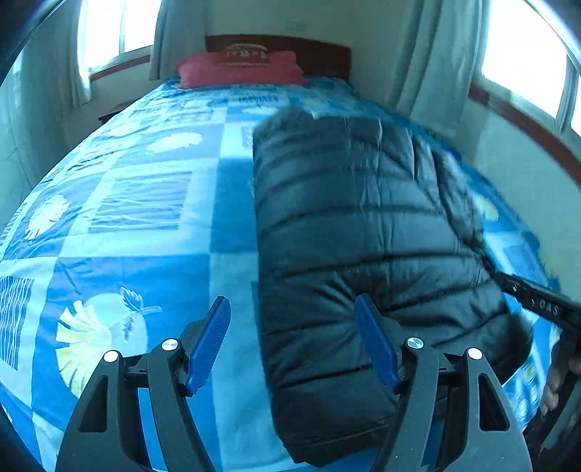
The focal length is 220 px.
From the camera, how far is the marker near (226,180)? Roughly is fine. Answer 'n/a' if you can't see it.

n/a

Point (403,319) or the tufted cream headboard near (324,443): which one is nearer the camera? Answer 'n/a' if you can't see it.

n/a

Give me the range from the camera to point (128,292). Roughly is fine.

Close to 18 cm.

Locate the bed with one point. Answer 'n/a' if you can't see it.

(145,203)

